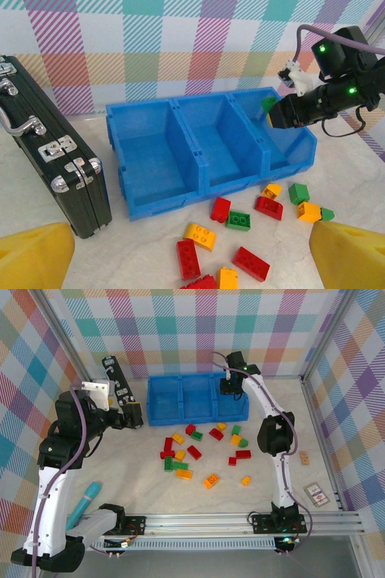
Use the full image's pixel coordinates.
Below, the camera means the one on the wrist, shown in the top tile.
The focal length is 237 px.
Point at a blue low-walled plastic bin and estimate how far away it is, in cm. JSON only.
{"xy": [163, 201], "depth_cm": 45.6}
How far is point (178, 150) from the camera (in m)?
0.549
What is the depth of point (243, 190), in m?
0.570
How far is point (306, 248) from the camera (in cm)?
50.5
